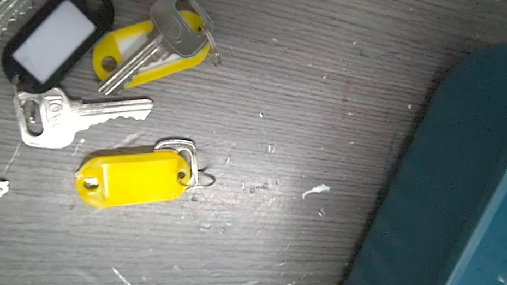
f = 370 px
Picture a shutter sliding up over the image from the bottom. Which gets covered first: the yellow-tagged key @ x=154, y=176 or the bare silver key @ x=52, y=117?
The yellow-tagged key
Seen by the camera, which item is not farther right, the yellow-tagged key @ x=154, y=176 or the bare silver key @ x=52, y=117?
The bare silver key
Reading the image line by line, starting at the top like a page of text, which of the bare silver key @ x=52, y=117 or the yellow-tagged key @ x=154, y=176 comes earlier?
The bare silver key
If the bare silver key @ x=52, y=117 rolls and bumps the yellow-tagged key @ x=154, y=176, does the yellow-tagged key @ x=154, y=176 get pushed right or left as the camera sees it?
Right
